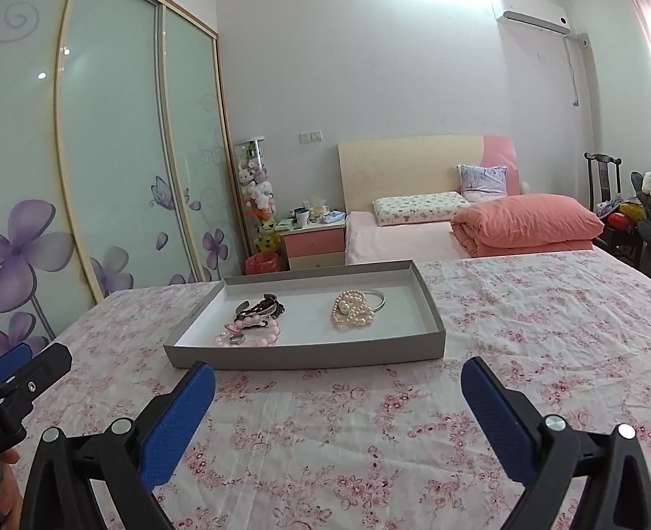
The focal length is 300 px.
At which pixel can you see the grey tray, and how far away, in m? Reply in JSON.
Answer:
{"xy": [311, 353], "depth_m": 0.290}

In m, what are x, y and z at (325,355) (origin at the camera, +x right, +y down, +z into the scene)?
(0.000, 0.091, 0.290)

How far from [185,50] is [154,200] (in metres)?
1.148

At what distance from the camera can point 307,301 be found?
1.470ft

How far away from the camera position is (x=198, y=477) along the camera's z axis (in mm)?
182

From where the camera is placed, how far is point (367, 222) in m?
2.014

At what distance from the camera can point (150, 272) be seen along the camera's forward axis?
1.297 meters

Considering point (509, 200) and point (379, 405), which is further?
point (509, 200)

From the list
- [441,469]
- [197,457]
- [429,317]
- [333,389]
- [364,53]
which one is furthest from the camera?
[364,53]

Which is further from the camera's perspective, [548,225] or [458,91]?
[458,91]

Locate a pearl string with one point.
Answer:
(353,312)

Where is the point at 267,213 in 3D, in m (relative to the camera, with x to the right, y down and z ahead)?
(-0.451, -0.401, 2.252)

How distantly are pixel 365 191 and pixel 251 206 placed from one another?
0.892 meters

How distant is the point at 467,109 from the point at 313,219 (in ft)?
5.112

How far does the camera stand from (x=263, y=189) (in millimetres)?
2185

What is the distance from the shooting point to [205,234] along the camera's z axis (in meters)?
1.853

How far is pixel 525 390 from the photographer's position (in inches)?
8.33

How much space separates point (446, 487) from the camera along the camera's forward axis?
0.494 ft

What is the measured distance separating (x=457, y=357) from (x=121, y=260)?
1327 mm
